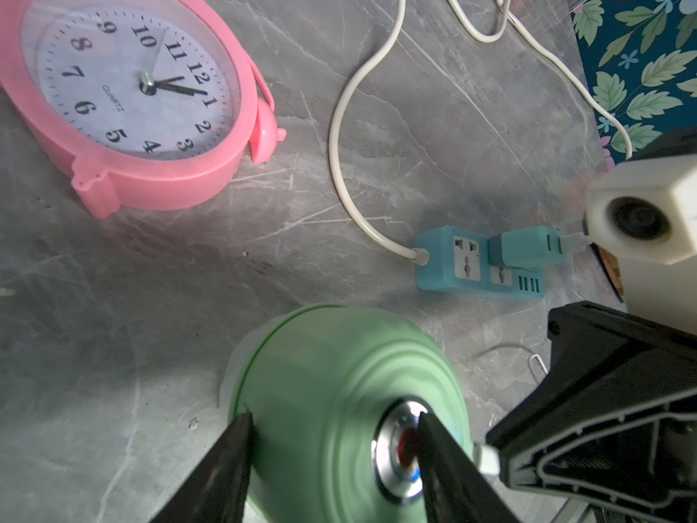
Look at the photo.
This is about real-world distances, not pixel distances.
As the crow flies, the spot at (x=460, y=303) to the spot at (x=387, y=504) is 221 millimeters.
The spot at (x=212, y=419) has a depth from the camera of 155 millimeters.
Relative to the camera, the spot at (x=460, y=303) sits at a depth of 278 millimeters.
